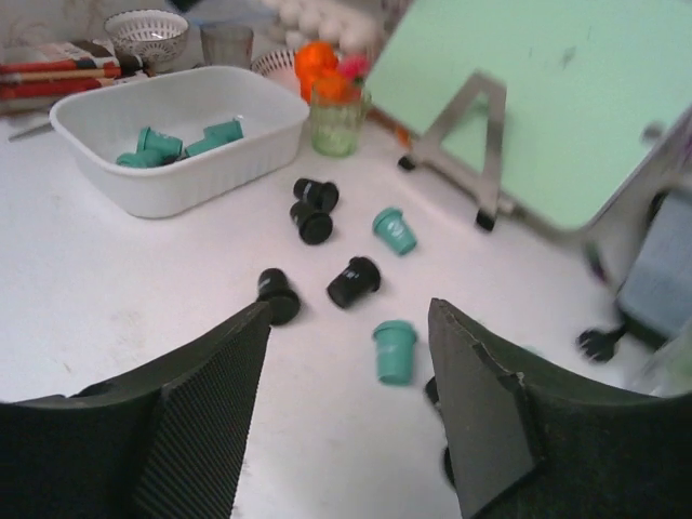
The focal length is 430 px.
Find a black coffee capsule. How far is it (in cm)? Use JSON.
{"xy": [361, 278], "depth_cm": 36.4}
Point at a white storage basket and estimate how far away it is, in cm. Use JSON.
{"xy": [102, 121], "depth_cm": 45.3}
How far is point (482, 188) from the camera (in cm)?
47.8
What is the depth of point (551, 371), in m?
0.084
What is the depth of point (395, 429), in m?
0.302
